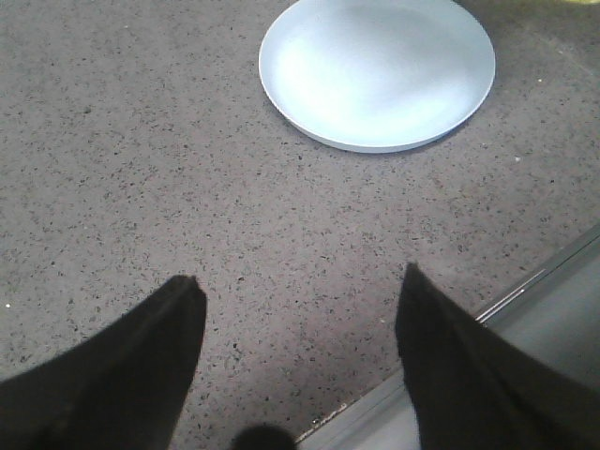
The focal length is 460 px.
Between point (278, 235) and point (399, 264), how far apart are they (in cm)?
8.2

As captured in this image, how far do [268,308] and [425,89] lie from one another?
0.21 meters

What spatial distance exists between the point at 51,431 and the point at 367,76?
1.152 ft

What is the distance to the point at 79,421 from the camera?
66 millimetres

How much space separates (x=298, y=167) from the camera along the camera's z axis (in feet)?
1.11

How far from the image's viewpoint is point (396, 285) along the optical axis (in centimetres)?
28.8

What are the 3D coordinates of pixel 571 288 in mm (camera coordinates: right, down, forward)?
(162, 50, 278)

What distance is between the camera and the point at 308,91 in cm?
36.7

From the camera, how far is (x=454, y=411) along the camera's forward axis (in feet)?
0.28

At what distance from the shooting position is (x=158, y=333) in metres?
0.09

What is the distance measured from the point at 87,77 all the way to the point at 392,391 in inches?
13.69

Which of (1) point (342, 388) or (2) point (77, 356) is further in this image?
(1) point (342, 388)

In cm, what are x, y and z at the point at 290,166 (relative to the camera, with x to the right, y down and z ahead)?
(-0.8, -2.8, 33.8)

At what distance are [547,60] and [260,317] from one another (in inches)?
12.09

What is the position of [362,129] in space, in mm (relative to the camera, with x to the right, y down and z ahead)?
(46, -56, 344)

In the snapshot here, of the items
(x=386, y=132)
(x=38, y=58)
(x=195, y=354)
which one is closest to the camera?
(x=195, y=354)

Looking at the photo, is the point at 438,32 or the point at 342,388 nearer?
the point at 342,388

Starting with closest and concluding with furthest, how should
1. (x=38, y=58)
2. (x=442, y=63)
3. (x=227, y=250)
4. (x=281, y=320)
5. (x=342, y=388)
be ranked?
1. (x=342, y=388)
2. (x=281, y=320)
3. (x=227, y=250)
4. (x=442, y=63)
5. (x=38, y=58)

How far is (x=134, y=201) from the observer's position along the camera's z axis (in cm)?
33.1

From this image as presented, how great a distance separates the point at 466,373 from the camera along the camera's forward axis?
0.08 metres

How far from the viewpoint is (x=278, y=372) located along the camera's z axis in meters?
0.27

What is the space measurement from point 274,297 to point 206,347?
4.9cm
